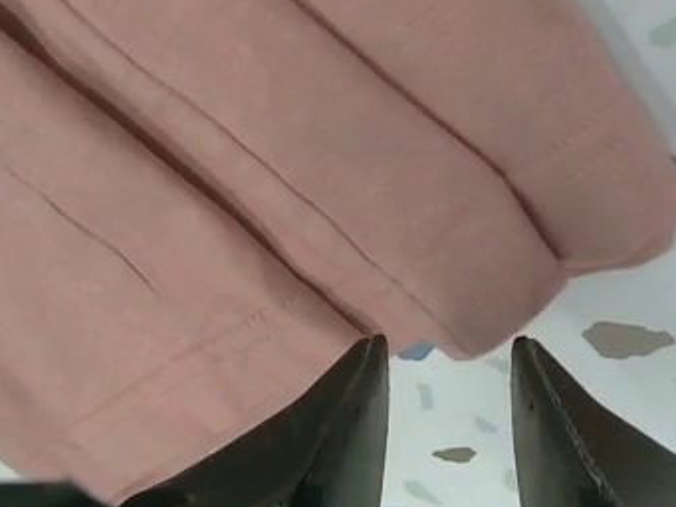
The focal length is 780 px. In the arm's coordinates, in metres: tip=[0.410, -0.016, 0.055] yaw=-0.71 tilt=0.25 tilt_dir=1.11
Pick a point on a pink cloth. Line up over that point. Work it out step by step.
Pink cloth: pixel (197, 98)
Where the gripper would land: (454, 275)
Offset right in the image ≈ -0.055 m
Offset up in the image ≈ 0.035 m
Image right, in the arm's axes = (cos(yaw), sin(yaw)) = (cos(-0.71), sin(-0.71)) = (0.758, -0.652)
Image up, in the arm's axes = (-sin(yaw), cos(yaw)) = (0.652, 0.758)
Move = offset right * image right + offset up * image up = -0.055 * (0.758, -0.652) + 0.035 * (0.652, 0.758) = (-0.019, 0.062) m
Goal = tip + move = (0.410, -0.016) + (-0.019, 0.062) = (0.391, 0.046) m
Length of the move = sqrt((-0.019)^2 + 0.062^2) = 0.065 m
Lined up before the move (within 0.02 m)? 0.065 >= 0.02, so no
